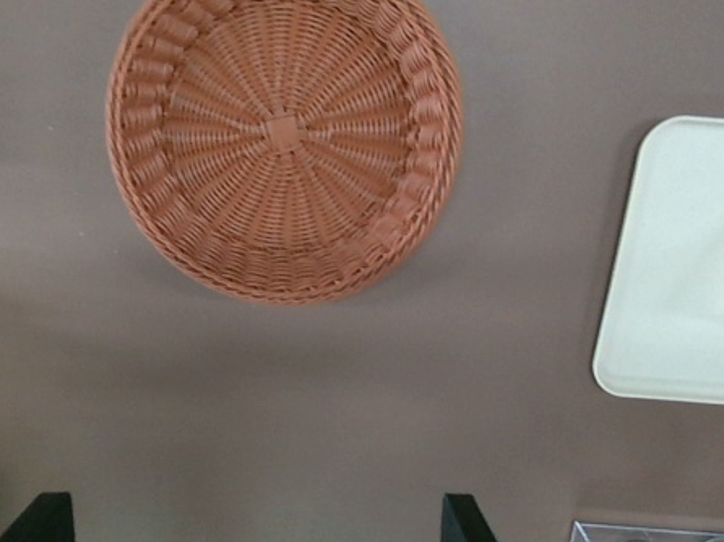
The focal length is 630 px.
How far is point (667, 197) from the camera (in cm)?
56.8
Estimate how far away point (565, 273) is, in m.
0.596
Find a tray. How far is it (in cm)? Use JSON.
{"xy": [674, 341], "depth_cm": 60.7}
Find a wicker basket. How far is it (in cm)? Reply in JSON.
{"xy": [284, 98], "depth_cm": 54.7}
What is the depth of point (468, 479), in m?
0.665
